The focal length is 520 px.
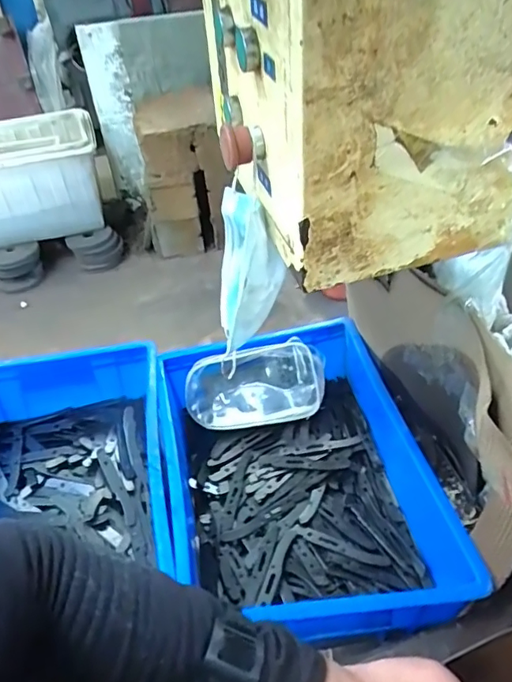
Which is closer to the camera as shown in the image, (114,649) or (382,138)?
(114,649)

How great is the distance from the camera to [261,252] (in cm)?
47.1

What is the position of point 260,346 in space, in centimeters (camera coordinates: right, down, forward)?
(0.6, 0.8, 77.3)

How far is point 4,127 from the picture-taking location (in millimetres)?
2010

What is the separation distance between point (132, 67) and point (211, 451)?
68.23 inches

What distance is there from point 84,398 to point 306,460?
34.7 centimetres

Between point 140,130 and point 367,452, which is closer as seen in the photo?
point 367,452

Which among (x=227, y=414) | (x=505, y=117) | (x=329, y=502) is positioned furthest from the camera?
(x=227, y=414)

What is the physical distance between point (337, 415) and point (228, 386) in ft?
0.560

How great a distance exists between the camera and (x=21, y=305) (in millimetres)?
2018

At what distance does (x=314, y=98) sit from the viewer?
0.317 meters

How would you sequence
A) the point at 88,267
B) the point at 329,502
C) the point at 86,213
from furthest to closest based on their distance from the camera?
the point at 88,267 → the point at 86,213 → the point at 329,502

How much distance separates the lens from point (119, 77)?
6.603 feet

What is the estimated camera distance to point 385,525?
0.657m

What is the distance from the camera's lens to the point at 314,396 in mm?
744

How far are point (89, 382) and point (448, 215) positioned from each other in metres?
0.572

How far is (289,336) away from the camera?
2.549 feet

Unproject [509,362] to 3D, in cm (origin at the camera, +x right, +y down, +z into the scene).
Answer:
(21.9, 1.9, 45.3)

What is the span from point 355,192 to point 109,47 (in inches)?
69.80

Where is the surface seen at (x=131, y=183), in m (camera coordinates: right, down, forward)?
(-0.539, -0.683, 2.266)

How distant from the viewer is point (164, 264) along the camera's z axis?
7.003 ft

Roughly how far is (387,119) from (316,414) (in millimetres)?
508

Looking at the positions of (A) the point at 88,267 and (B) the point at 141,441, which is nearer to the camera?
(B) the point at 141,441
